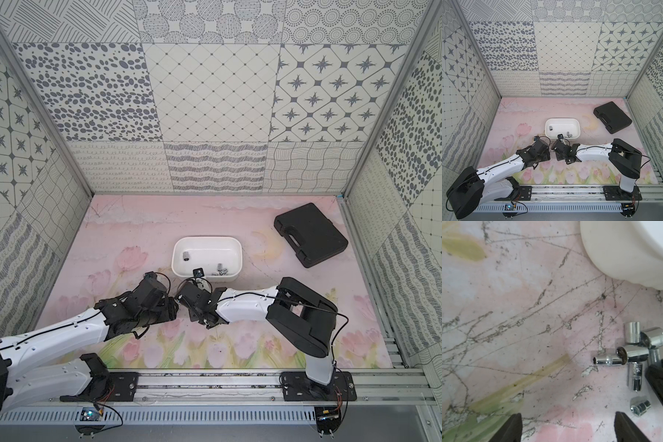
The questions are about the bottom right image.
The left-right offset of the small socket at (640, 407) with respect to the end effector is 7.2 centimetres to the right.
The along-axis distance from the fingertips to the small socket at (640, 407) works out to 3.7 centimetres.
